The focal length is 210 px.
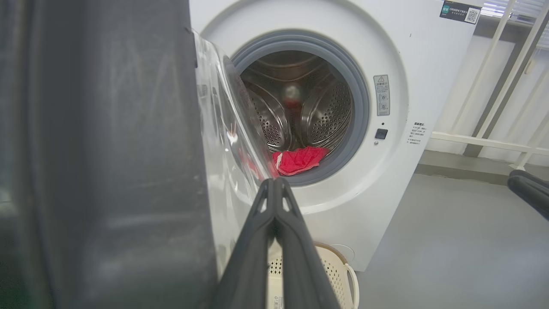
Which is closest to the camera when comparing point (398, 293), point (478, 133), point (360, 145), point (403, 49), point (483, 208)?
point (403, 49)

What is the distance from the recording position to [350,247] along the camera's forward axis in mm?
575

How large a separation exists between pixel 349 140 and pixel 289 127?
39.0cm

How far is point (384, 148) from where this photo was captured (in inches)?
17.90

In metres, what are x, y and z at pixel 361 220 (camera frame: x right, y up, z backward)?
(0.219, -0.183, -0.528)

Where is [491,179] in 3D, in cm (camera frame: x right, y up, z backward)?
(130.2, -18.5, -119.7)

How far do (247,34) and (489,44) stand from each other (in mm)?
1427

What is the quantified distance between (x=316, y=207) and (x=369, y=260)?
0.25 m

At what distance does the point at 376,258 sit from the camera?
68.8 cm

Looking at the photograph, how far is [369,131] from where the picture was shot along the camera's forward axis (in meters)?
0.44

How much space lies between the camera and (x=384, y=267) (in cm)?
66.0

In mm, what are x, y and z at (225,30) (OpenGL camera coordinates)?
(-90, 214, -372)

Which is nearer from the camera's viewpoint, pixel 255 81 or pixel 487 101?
pixel 255 81

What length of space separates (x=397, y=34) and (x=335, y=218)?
0.42 metres

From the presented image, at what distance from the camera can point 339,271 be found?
0.53m

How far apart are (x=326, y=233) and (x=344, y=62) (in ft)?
1.39

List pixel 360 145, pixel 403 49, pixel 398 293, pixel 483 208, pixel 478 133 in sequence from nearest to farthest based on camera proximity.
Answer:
pixel 403 49, pixel 360 145, pixel 398 293, pixel 483 208, pixel 478 133

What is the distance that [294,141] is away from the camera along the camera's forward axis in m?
0.85

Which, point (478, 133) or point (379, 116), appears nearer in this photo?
point (379, 116)

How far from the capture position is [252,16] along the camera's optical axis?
0.36m

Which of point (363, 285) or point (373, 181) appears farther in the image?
point (363, 285)

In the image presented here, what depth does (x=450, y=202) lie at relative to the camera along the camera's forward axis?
99.4 cm

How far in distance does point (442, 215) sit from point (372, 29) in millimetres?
952
